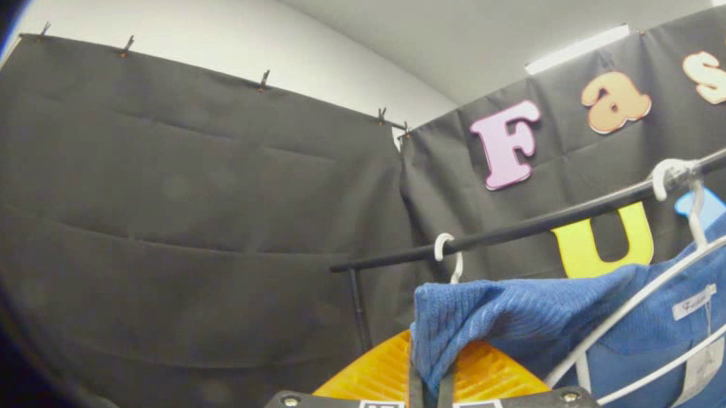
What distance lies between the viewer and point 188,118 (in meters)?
0.919

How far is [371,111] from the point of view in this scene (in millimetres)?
1642

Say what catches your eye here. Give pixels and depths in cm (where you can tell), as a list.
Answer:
- blue jacket [507, 316]: 10.7 cm
- white hanger [679, 302]

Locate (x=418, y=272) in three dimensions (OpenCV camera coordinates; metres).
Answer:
(0.203, 0.307, 1.138)

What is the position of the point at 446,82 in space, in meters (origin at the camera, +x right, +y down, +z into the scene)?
(0.808, -1.395, 2.737)

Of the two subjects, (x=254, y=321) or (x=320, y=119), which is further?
(x=320, y=119)

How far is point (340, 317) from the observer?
0.928m

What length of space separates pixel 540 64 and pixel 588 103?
182.1 centimetres

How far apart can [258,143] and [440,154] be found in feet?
2.491

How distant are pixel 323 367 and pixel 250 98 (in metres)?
1.148

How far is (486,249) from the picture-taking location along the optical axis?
0.957 m

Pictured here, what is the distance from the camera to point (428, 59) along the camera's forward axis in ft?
8.076

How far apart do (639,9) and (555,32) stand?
35.74 inches

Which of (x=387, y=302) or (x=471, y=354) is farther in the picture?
(x=387, y=302)

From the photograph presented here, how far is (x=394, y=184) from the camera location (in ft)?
4.393

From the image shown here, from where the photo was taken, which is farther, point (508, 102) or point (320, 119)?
point (320, 119)

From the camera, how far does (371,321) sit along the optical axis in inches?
38.53

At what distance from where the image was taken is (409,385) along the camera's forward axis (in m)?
0.091
